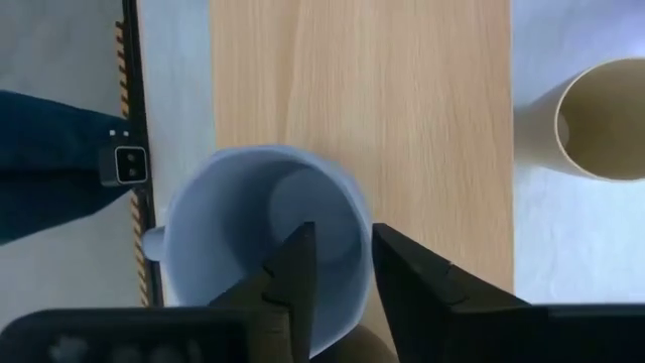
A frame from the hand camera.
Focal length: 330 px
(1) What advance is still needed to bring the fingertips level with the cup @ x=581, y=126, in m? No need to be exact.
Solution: 0.20 meters
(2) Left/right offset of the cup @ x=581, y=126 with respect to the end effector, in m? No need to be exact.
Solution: 0.23 meters right
